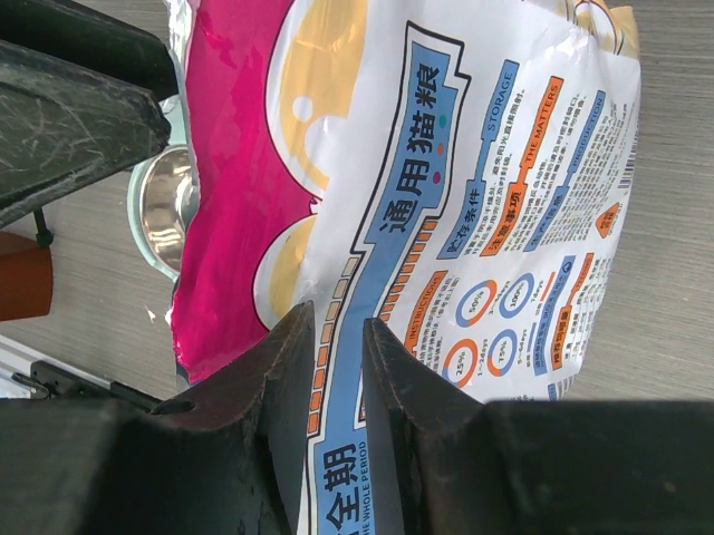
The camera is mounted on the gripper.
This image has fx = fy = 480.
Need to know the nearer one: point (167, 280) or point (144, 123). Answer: Point (144, 123)
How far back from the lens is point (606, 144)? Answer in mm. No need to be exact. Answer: 210 millimeters
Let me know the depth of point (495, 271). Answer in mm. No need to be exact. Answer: 204 millimeters
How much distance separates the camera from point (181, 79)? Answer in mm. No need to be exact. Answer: 106 millimeters
